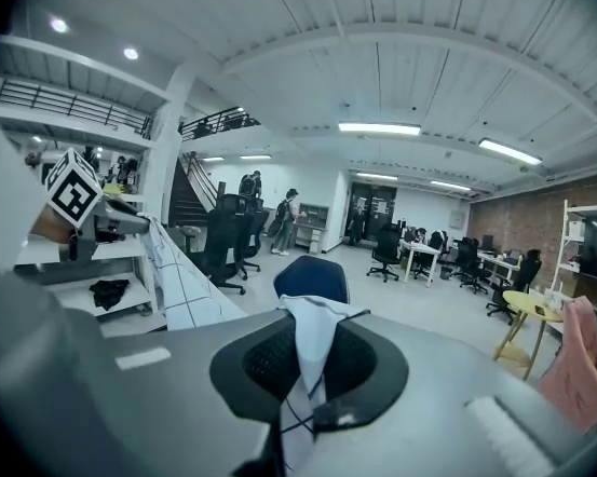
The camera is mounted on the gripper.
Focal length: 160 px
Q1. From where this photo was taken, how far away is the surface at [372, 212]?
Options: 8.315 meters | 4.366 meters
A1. 4.366 meters

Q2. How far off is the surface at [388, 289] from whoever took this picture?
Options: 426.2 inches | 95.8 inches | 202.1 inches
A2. 95.8 inches

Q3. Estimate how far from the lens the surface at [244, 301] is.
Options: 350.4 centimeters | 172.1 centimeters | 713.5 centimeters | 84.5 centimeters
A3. 172.1 centimeters

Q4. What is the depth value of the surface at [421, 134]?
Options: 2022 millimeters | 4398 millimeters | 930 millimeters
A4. 2022 millimeters

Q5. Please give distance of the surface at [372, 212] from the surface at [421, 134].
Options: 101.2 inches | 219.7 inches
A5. 101.2 inches

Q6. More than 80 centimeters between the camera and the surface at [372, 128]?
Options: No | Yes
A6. Yes

